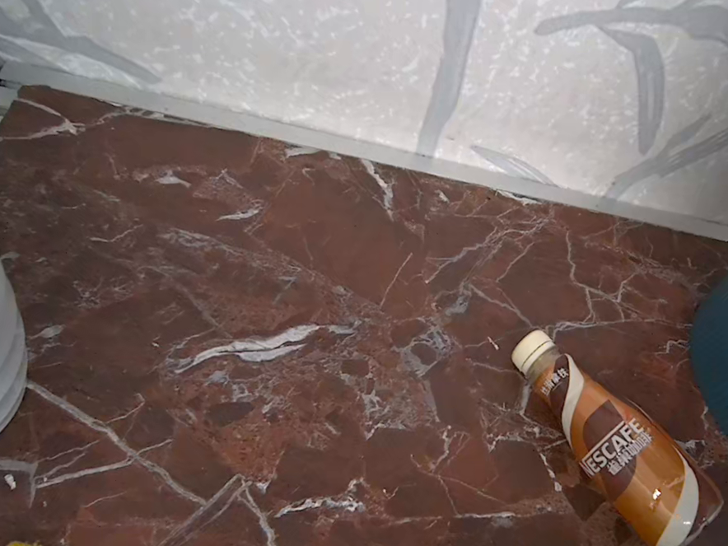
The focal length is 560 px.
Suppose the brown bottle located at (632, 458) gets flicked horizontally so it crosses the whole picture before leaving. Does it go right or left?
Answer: left
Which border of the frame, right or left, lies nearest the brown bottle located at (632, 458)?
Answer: right
